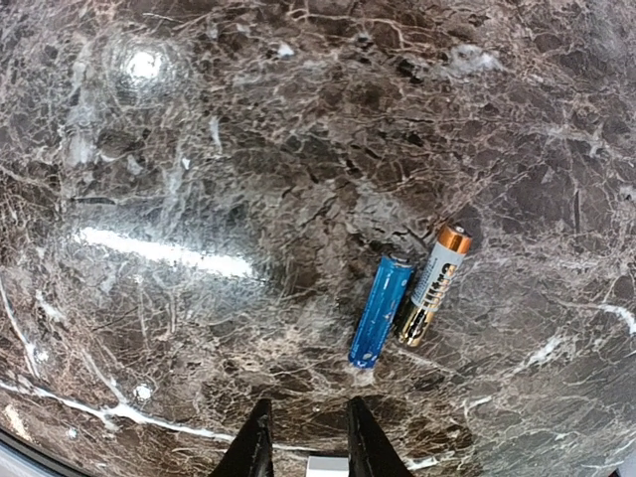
Is the camera closer to the spot at [160, 443] than to the spot at [216, 161]? Write 1 for yes and 0 for no.
0
Find the depth of the spot at [67, 282].
The spot at [67, 282] sits about 0.118 meters away.
How far into the scene is the spot at [392, 409], counting from the camera?
The camera is 0.135 meters from the spot at [392, 409].
What distance is there between the spot at [65, 231] and the spot at [461, 414]?
Roughly 0.192 meters in a straight line.
The spot at [461, 414]: more than 0.2 meters from the lens or not? Write 1 for yes and 0 for no.
0
